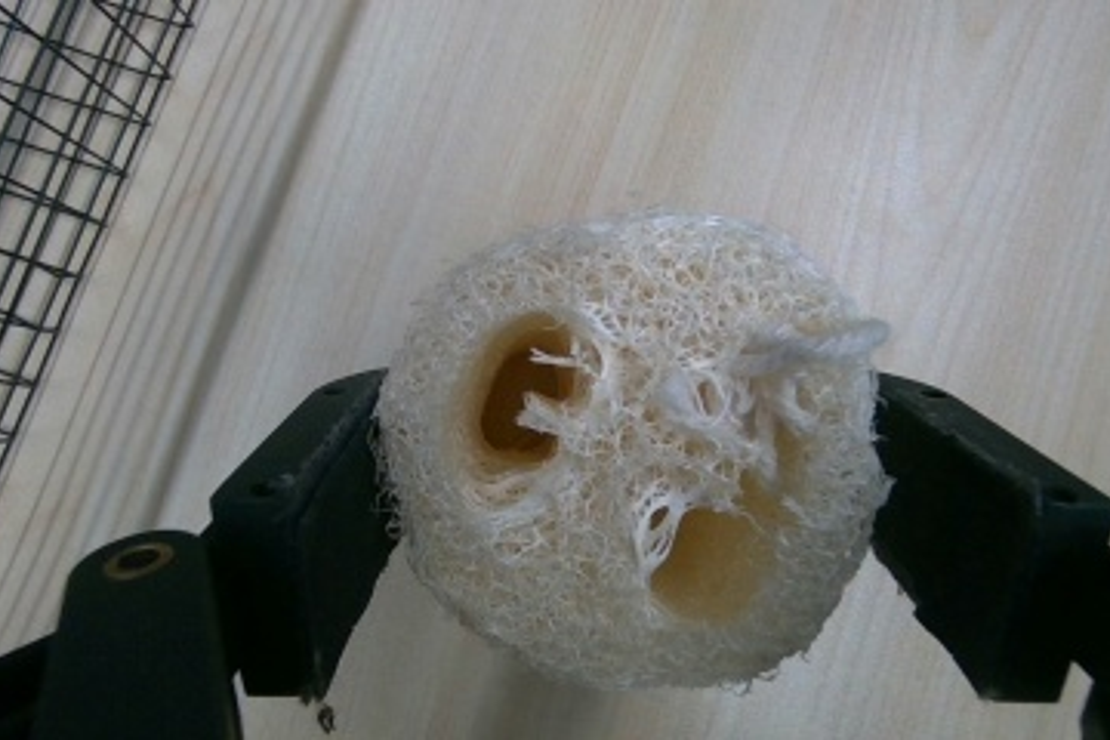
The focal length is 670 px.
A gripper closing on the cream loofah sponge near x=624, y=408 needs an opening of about 2.0 inches.
